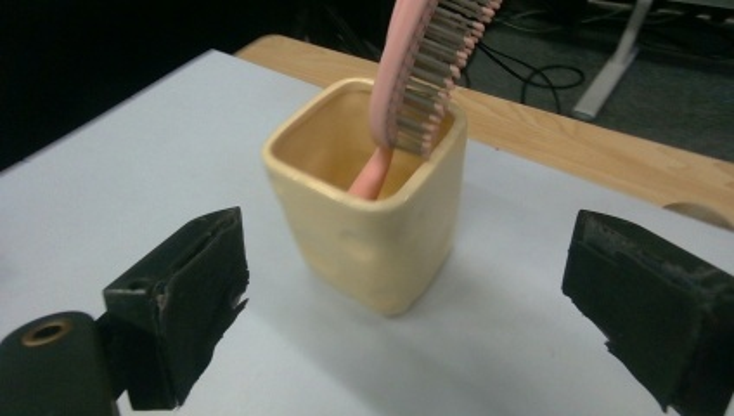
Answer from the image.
Which of the spot at 532,224 or the spot at 253,73 is the shorter distance from the camera?
The spot at 532,224.

Is the spot at 573,45 more than 3100 mm from where the picture was taken? Yes or no?
No.

Need the farther of the spot at 605,115 and the spot at 137,383 from the camera.
The spot at 605,115.

